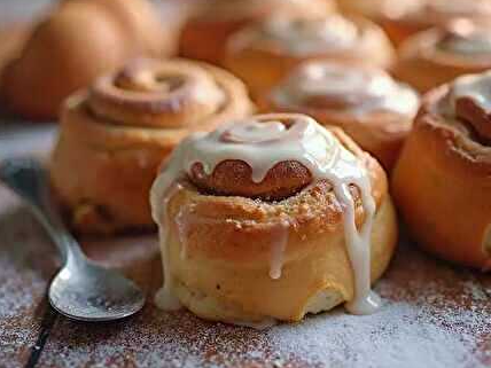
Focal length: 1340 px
Would the glazed cinnamon roll @ column 272, row 222 make it through a 5.4 centimeters-wide passage?

No.

In this picture, how far from the camera is the glazed cinnamon roll @ column 272, row 222? Answer in a sentence.

It's roughly 44.7 centimeters from the lens.

